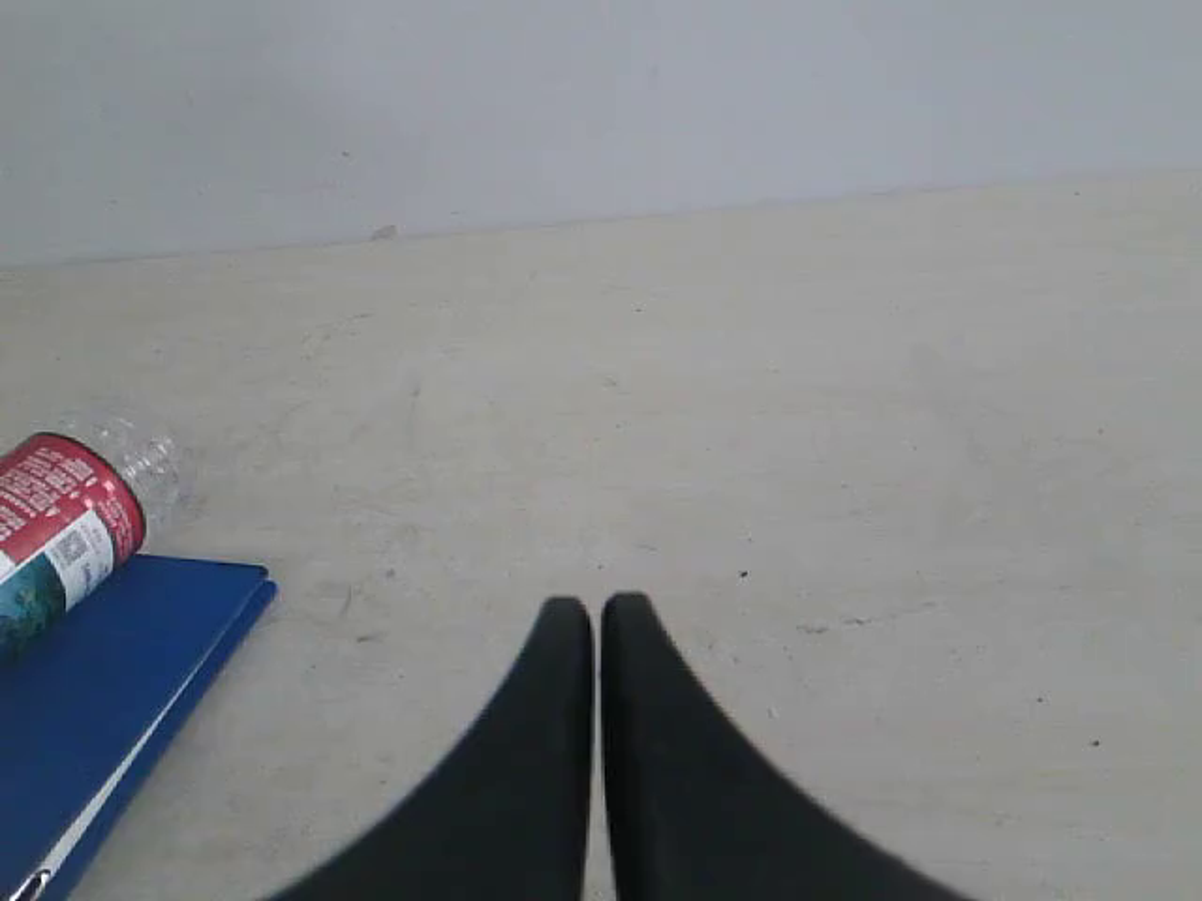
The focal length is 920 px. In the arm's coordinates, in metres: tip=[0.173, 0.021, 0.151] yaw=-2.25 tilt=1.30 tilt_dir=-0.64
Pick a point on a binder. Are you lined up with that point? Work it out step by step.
Binder: at (104, 712)
Going straight down, the gripper lands: below the image
Offset right in the image ≈ -0.193 m
Offset up in the image ≈ 0.129 m
Image right, in the arm's axes = (cos(yaw), sin(yaw)) = (cos(-2.25), sin(-2.25)) = (-0.628, -0.778)
Image up, in the arm's axes = (-sin(yaw), cos(yaw)) = (0.778, -0.628)
Move = offset right * image right + offset up * image up = -0.193 * (-0.628, -0.778) + 0.129 * (0.778, -0.628) = (0.222, 0.069) m
New position = tip + move = (0.173, 0.021) + (0.222, 0.069) = (0.395, 0.090) m
Distance to move = sqrt(0.222^2 + 0.069^2) = 0.232 m
Lined up (within 0.02 m)? 0.232 >= 0.02, so no
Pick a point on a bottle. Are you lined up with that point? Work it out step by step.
Bottle: at (66, 526)
Going straight down, the gripper lands: below the image
Offset right in the image ≈ -0.216 m
Offset up in the image ≈ 0.185 m
Image right, in the arm's axes = (cos(yaw), sin(yaw)) = (cos(-2.25), sin(-2.25)) = (-0.628, -0.778)
Image up, in the arm's axes = (-sin(yaw), cos(yaw)) = (0.778, -0.628)
Move = offset right * image right + offset up * image up = -0.216 * (-0.628, -0.778) + 0.185 * (0.778, -0.628) = (0.280, 0.052) m
New position = tip + move = (0.173, 0.021) + (0.280, 0.052) = (0.453, 0.073) m
Distance to move = sqrt(0.280^2 + 0.052^2) = 0.285 m
Lined up (within 0.02 m)? 0.285 >= 0.02, so no
